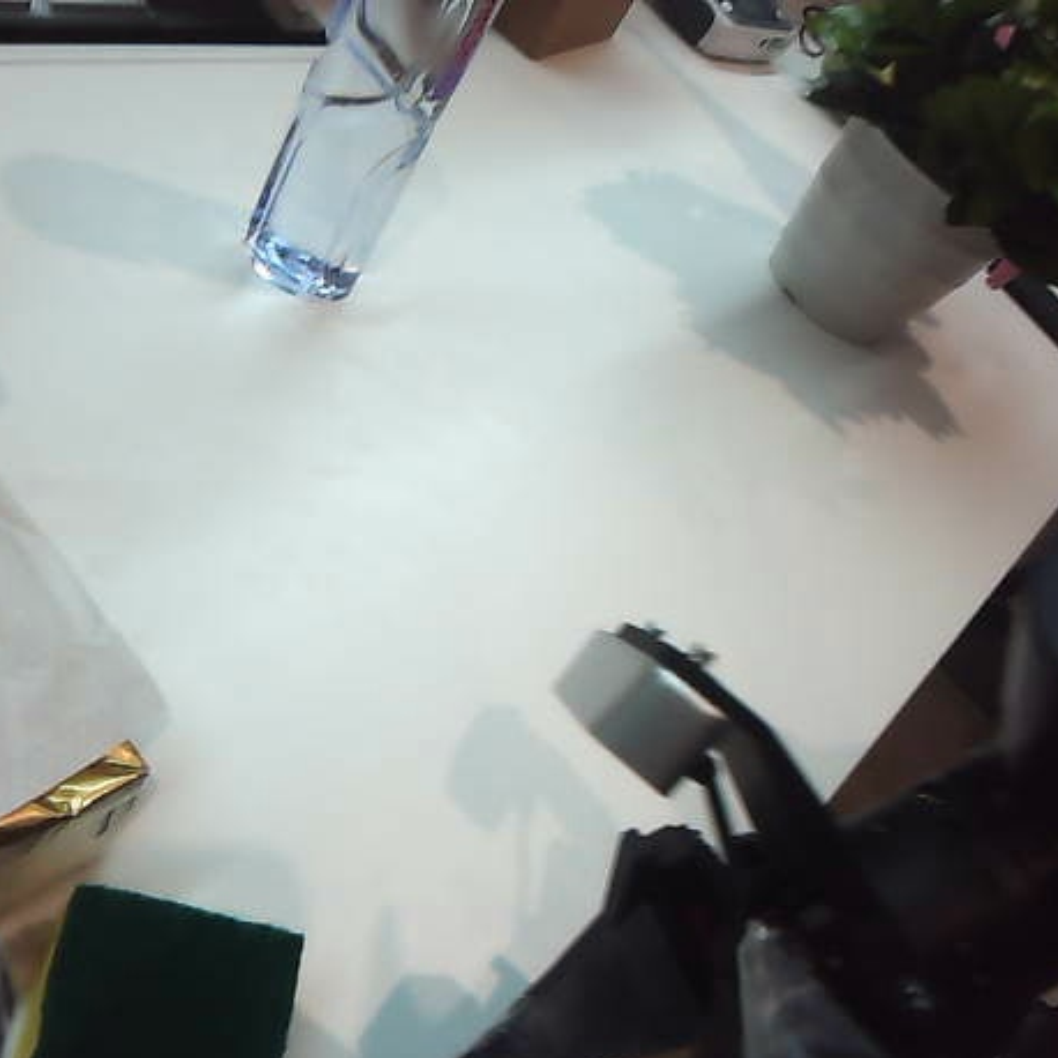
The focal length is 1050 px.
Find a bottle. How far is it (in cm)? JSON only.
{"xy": [375, 93], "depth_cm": 46.0}
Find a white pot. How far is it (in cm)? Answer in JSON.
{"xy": [867, 252], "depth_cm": 75.7}
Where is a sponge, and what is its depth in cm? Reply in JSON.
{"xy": [165, 1015], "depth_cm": 28.6}
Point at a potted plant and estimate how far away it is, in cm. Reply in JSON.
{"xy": [1017, 128], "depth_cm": 63.2}
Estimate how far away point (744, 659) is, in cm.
53.8
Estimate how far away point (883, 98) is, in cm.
69.9
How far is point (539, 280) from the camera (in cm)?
66.0
